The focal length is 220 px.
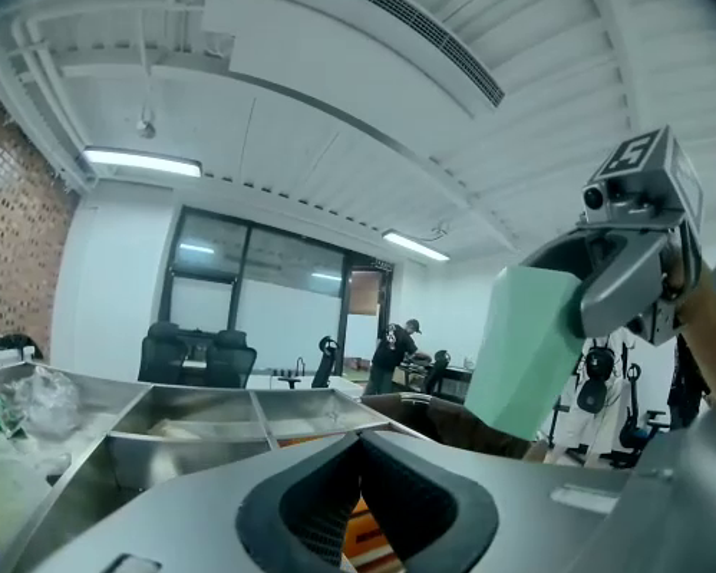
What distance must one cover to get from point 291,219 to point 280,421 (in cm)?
286.2

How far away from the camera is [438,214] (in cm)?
279.2

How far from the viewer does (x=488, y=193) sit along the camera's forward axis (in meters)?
2.207

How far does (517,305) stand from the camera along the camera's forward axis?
0.104 meters

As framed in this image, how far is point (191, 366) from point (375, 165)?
268.2 cm

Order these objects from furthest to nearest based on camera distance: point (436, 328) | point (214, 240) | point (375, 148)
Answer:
point (436, 328), point (214, 240), point (375, 148)

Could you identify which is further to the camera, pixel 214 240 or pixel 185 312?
pixel 214 240

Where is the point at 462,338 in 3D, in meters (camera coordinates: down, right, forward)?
(0.826, 1.750, 3.340)

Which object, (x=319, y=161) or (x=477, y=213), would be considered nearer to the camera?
(x=319, y=161)

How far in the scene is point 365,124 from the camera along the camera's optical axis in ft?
4.956

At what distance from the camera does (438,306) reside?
387.6 centimetres

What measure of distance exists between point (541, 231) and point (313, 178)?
125.34 inches

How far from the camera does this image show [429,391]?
277.1 centimetres

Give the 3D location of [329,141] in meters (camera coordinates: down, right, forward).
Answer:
(-1.345, -0.251, 1.837)

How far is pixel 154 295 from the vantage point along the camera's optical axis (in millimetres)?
1911

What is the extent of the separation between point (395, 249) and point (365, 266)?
594 mm

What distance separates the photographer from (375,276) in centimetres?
390.9

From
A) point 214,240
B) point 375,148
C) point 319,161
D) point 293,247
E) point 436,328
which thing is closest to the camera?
point 375,148

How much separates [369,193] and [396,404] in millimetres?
2470

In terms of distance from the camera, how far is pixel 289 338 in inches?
115.97

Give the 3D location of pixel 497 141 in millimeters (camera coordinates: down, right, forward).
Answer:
(-1264, 1174, 1532)

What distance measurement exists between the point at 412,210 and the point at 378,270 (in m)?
1.401
